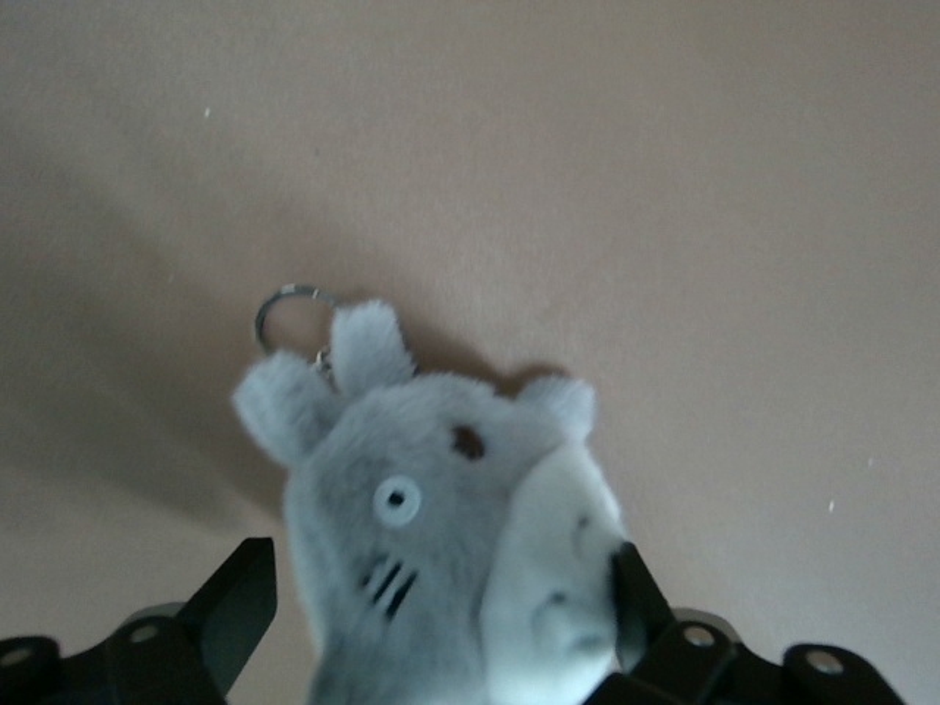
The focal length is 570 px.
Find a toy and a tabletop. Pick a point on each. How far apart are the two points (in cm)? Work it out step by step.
Toy: at (441, 544), depth ~ 13.2 cm
Tabletop: at (661, 221), depth ~ 17.2 cm
Gap in the image plane ~ 10.7 cm
Depth gap = 17.2 - 13.2 = 4.0 cm
Straight-line distance = sqrt(gap in the image plane**2 + depth gap**2) = sqrt(10.7**2 + 4.0**2) = 11.4 cm
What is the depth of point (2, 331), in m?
0.132
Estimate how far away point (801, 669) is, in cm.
9.6
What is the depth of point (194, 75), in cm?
12.8
